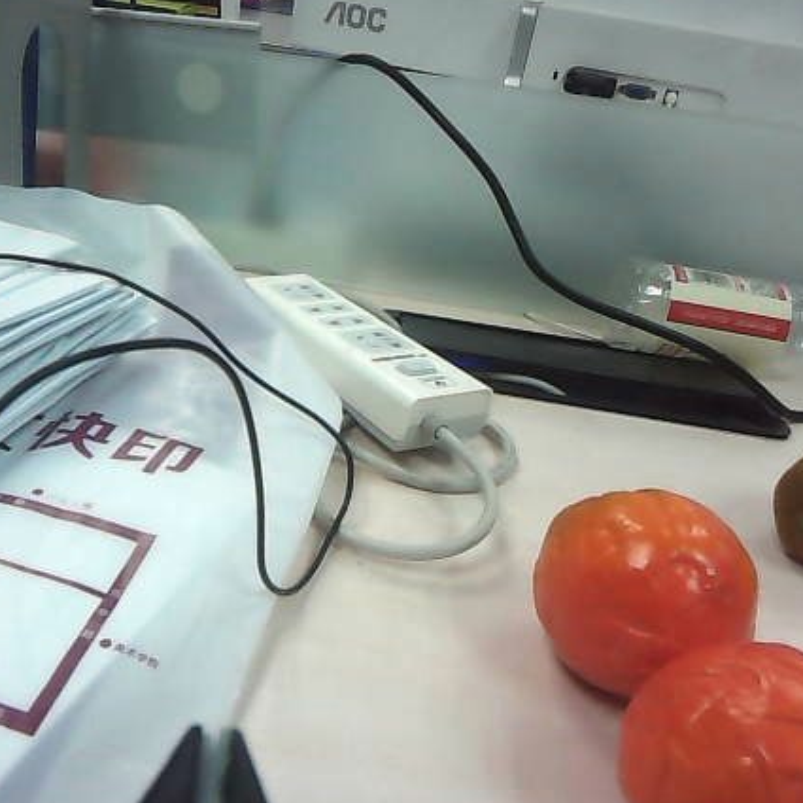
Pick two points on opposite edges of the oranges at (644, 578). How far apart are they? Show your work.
Real size ≈ 7.6 cm
Endpoints: (545, 630), (735, 532)
Apparent size = sqrt((735 - 545)^2 + (630 - 532)^2) = 214 px
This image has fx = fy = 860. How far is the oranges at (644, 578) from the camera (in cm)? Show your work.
Distance = focal length * real size / apparent size = 860 * 7.6 / 214 = 30.5 cm
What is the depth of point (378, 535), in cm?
39.8
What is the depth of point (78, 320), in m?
0.389
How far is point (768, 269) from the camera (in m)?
0.634
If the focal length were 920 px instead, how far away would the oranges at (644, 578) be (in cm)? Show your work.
Distance = focal length * real size / apparent size = 920 * 7.6 / 214 = 32.7 cm
